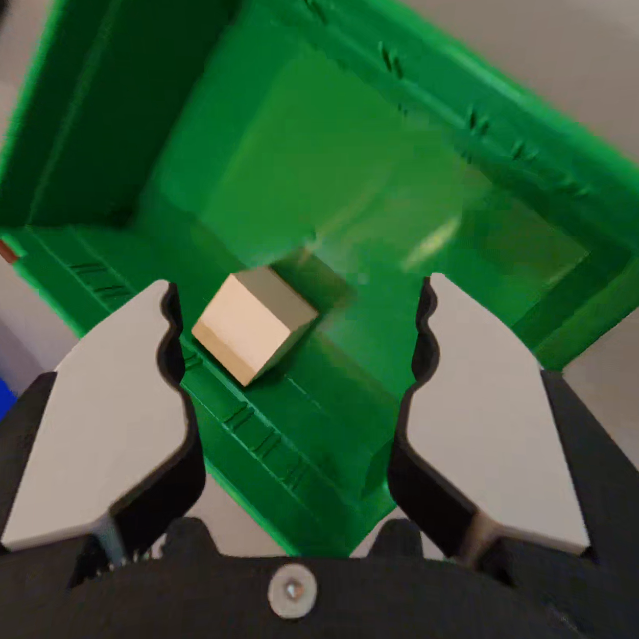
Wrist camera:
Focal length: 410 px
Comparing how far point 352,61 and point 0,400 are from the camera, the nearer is point 352,61.
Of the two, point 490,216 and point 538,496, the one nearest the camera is point 538,496.
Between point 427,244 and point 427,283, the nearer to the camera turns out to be point 427,283.
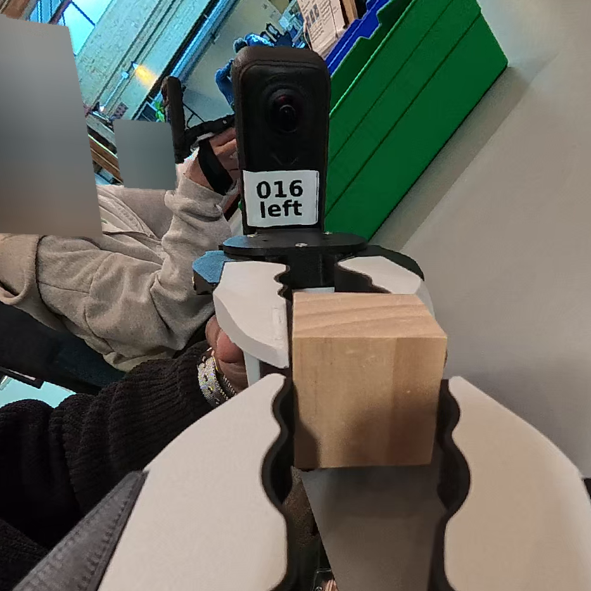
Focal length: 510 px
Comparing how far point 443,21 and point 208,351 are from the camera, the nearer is point 208,351.
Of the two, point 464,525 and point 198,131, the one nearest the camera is point 464,525.
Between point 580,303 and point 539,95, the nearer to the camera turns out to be point 580,303.
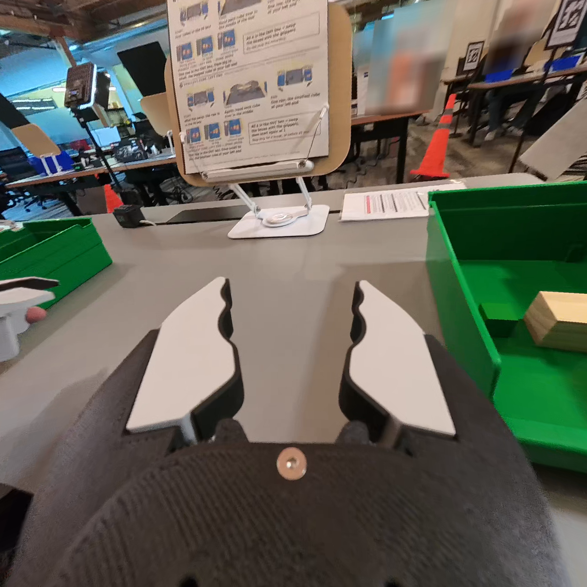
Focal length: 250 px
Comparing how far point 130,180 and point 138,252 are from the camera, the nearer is point 138,252.
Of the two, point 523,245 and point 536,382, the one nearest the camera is point 536,382.
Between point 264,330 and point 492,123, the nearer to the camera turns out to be point 264,330.
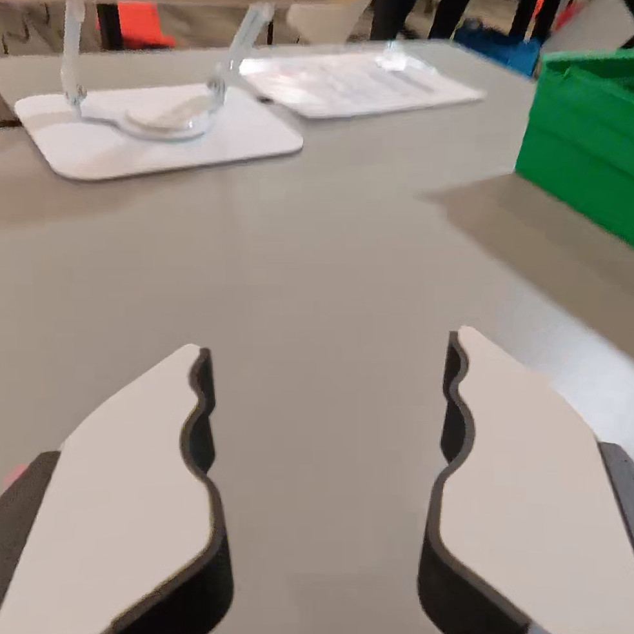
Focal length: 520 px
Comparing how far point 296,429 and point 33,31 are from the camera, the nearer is point 296,429.
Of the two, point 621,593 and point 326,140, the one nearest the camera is point 621,593.
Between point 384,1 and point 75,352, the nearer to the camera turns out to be point 75,352.
